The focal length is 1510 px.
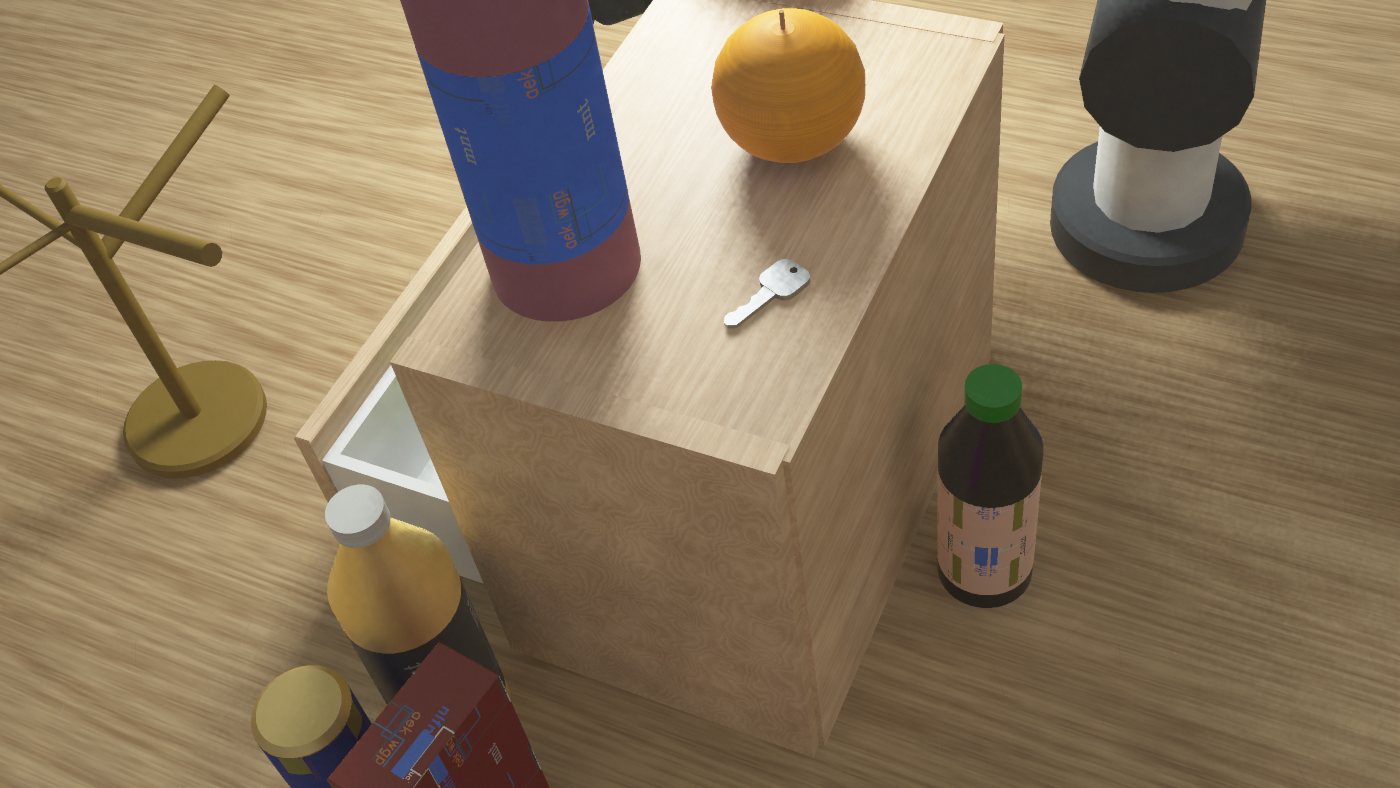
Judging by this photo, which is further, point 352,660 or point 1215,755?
point 352,660

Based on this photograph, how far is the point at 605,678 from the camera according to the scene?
91.4 cm

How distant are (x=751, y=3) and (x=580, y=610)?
36.3 cm

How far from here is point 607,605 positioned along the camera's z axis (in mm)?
835

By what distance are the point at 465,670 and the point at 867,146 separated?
1.101 feet

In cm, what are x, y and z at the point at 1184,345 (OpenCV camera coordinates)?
(33.0, -3.3, 103.2)

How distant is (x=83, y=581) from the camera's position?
101.6 centimetres

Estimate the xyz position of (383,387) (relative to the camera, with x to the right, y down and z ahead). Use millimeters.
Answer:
(-199, -4, 950)

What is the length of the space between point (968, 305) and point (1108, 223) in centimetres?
19.3

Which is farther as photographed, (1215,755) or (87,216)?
(87,216)

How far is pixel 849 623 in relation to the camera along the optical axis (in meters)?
0.853

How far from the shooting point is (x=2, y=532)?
3.448 feet

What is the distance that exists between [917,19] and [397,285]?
0.487 m

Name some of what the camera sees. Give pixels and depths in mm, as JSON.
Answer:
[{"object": "bottle", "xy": [397, 592], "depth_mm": 779}]

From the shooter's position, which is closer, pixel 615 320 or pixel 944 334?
pixel 615 320

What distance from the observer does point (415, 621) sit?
0.788 meters

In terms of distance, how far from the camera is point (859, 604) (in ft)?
2.836

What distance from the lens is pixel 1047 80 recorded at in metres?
1.221
